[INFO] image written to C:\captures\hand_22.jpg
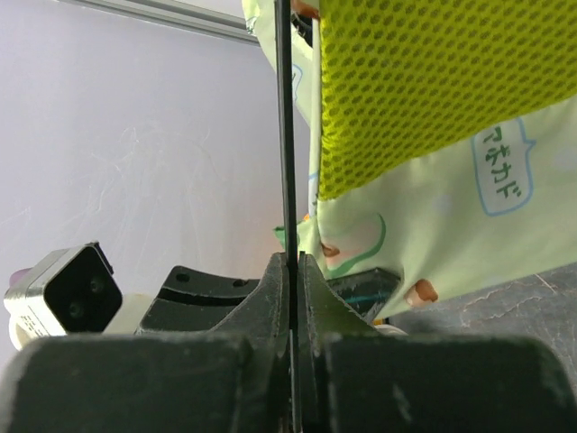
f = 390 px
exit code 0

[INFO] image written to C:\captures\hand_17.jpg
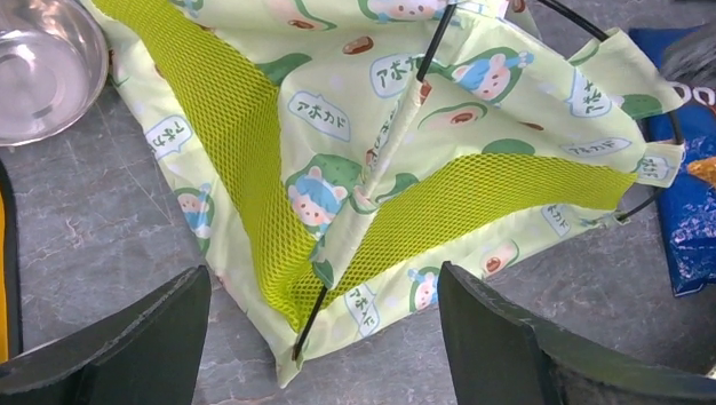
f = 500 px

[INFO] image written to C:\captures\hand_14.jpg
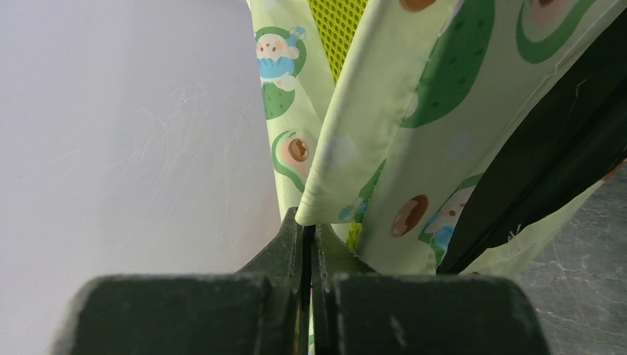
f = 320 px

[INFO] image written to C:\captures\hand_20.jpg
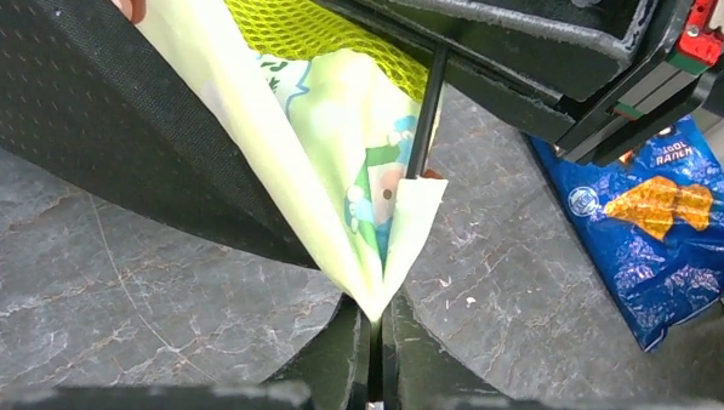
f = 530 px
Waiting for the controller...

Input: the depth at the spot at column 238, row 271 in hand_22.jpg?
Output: Approximately 0.696 m.
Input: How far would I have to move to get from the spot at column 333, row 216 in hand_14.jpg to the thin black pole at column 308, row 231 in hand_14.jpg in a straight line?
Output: The distance is about 0.011 m.
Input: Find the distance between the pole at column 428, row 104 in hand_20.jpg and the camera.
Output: About 0.129 m from the camera.
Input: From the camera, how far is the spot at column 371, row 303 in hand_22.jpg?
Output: It's roughly 0.178 m from the lens.
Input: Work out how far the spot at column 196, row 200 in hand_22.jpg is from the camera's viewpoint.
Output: Approximately 0.665 m.
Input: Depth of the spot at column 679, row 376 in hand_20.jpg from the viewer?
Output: Estimated at 0.452 m.
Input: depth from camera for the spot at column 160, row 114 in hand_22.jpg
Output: Approximately 0.639 m.
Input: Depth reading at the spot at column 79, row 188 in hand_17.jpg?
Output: Depth: 0.372 m.
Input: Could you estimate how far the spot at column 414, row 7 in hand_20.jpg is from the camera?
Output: Its depth is about 0.123 m.
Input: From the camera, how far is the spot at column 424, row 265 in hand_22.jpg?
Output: Roughly 0.175 m.
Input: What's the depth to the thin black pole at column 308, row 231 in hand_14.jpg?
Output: Roughly 0.113 m from the viewpoint.
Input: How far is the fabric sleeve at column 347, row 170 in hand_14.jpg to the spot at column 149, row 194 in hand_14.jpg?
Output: roughly 0.517 m
